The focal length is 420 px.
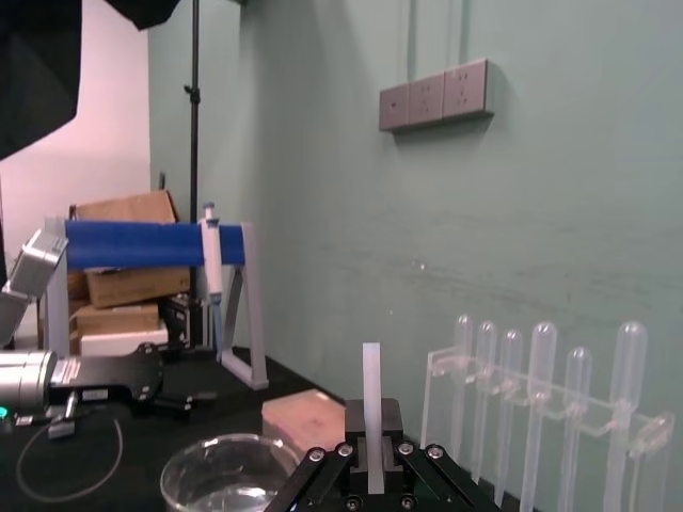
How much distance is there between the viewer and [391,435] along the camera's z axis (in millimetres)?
154

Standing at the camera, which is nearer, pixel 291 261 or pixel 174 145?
pixel 291 261

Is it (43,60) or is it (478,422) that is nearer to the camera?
(478,422)

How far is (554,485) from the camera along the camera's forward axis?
0.668m

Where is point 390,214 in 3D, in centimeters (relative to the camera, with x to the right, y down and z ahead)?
(10.2, -11.0, 96.8)

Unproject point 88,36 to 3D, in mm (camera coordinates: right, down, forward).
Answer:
(-1438, -1263, 2322)

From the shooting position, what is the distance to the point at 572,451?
26.2 cm

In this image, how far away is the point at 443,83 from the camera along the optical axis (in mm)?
790

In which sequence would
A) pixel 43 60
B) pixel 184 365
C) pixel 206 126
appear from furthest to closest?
pixel 206 126
pixel 43 60
pixel 184 365

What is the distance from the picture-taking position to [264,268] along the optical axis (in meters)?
1.463

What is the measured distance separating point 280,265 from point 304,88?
54.8 centimetres

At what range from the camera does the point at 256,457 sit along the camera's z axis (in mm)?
329

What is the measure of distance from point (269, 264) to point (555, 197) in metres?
0.973

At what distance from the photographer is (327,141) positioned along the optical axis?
1.146 metres

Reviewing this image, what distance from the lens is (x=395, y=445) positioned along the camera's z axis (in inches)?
5.96

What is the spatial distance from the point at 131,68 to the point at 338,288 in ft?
7.192

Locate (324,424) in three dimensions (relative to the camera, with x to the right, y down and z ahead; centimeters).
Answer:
(-2.4, 18.9, 49.3)

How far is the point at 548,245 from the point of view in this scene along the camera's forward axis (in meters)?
0.684

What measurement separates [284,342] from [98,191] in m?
1.763

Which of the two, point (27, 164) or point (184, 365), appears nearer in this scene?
point (184, 365)

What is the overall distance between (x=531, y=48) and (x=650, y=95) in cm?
20.8

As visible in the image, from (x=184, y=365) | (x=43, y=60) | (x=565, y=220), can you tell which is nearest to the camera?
(x=565, y=220)

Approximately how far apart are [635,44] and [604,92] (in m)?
0.066
